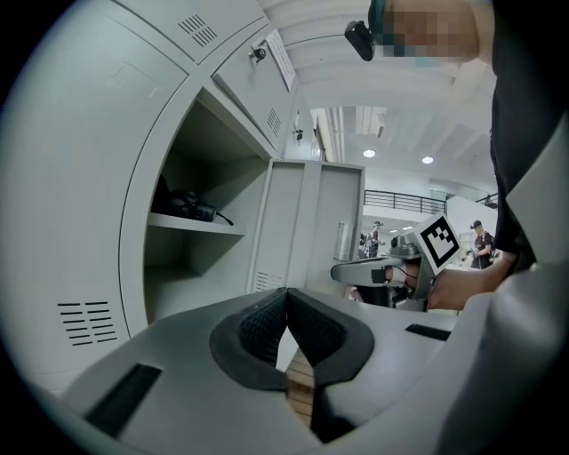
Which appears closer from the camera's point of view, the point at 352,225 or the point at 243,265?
the point at 352,225

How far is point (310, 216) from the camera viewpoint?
1.052 ft

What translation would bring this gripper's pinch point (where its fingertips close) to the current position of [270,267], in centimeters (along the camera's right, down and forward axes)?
(-4.7, 5.2, 23.7)

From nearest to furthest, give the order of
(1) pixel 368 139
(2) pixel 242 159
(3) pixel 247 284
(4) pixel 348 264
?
(4) pixel 348 264
(3) pixel 247 284
(2) pixel 242 159
(1) pixel 368 139

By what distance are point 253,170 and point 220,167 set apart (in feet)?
0.57

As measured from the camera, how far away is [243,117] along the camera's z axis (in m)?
0.23

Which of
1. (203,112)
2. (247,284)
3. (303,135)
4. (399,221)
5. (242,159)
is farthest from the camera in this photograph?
(399,221)

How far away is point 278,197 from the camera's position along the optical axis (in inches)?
13.93

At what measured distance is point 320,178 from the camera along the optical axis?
0.33 m

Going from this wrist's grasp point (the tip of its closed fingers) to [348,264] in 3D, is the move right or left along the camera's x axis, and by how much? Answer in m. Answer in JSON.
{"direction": "right", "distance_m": 0.083}

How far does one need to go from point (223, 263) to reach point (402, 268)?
1.474 feet

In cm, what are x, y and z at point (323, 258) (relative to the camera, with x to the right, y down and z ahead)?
(9.3, 7.6, 31.9)

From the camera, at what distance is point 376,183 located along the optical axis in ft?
12.67

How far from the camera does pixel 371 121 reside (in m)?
2.49

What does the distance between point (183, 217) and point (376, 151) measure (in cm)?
491.6

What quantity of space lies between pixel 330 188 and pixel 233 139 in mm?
291

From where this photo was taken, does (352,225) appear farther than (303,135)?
No

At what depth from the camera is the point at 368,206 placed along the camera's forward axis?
4.00 meters

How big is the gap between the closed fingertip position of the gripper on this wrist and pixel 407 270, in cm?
16.0

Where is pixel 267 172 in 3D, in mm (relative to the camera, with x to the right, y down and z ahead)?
(-50, -152, 355)

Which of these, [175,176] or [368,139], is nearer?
[175,176]

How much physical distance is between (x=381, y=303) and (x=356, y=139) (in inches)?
176.74

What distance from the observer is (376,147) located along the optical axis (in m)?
3.27

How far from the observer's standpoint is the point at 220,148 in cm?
36.0

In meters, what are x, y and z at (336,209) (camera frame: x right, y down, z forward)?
(0.127, -0.045, 0.319)

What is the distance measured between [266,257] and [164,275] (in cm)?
38.4

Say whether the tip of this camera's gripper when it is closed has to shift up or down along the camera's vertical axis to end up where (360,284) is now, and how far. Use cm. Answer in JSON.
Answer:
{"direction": "down", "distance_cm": 2.7}
